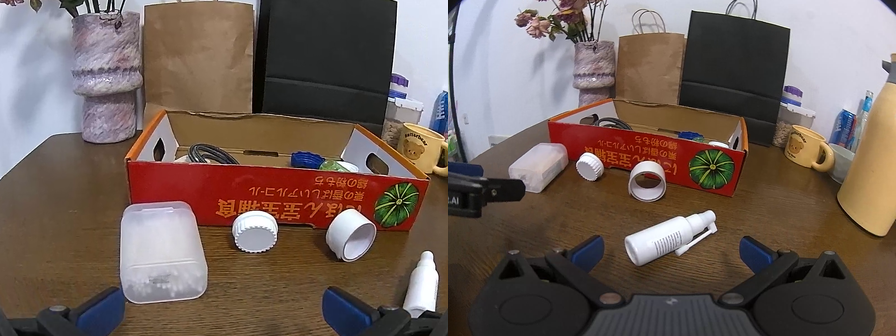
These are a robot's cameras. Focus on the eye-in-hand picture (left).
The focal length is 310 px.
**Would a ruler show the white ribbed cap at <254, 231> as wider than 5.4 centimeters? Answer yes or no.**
no

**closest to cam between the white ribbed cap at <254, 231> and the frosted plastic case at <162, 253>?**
the frosted plastic case

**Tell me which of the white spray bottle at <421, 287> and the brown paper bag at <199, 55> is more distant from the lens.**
the brown paper bag

